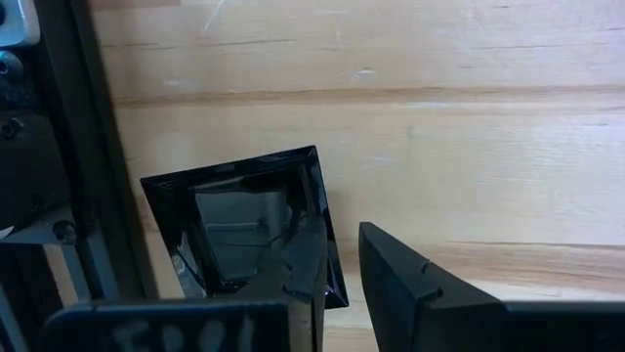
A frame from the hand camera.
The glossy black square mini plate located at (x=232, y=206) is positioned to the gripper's left.
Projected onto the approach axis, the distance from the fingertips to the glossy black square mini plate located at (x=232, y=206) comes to 8 millimetres.
